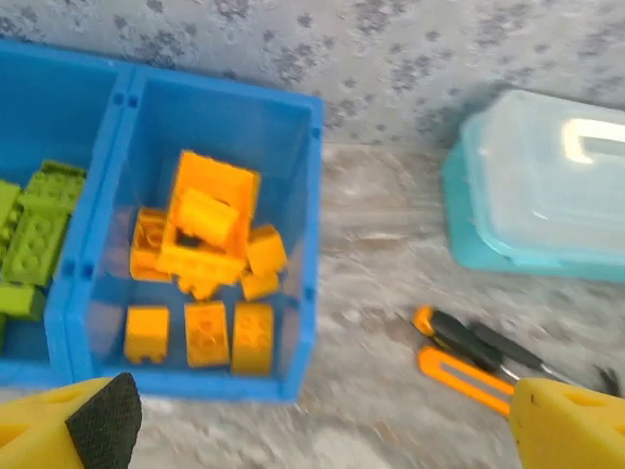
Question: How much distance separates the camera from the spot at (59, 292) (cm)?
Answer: It's 25.4 cm away.

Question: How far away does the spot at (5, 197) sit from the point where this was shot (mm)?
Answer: Approximately 347 mm.

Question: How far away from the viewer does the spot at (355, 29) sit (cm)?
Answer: The depth is 36.3 cm.

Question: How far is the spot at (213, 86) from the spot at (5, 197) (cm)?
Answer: ~19.4 cm

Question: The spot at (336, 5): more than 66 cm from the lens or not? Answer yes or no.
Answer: no

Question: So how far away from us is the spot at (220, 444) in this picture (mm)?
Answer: Looks like 337 mm.

